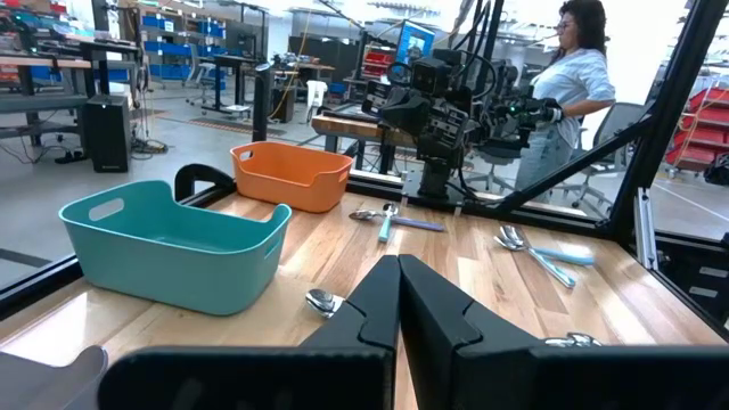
would the gripper's fingertips end up beyond the teal bin seen at 186,256 after going 8 centimetres forward?
No.
The teal bin seen at 186,256 is the target. Which way does the spoon seen at 325,302 have to move in the image to reach it, right or left?
Left.
